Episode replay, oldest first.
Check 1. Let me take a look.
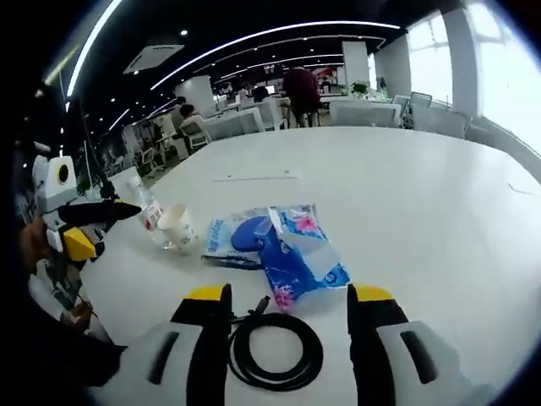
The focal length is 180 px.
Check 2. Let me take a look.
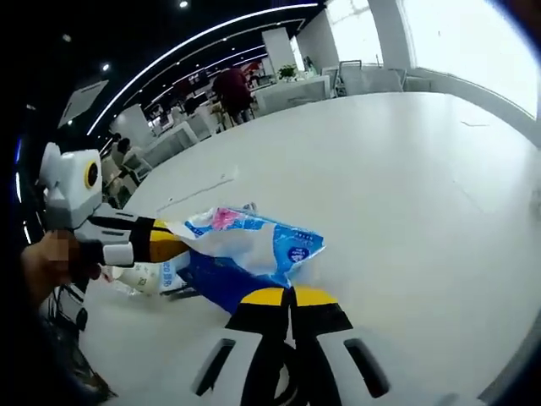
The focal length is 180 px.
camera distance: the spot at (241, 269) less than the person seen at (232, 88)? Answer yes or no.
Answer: Yes.
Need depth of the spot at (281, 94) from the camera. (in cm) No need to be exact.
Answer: 86 cm.
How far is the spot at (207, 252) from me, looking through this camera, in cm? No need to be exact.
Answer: 14 cm.
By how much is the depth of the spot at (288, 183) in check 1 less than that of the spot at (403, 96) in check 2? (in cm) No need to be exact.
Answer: 26 cm.
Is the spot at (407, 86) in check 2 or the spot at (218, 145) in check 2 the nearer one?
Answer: The spot at (218, 145) in check 2.
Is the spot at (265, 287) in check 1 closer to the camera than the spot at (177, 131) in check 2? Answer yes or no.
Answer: Yes.
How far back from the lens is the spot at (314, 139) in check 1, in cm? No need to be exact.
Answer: 79 cm.
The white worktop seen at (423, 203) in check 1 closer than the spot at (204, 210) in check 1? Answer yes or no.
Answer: Yes.
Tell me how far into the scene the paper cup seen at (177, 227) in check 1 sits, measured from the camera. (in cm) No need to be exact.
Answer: 29 cm.
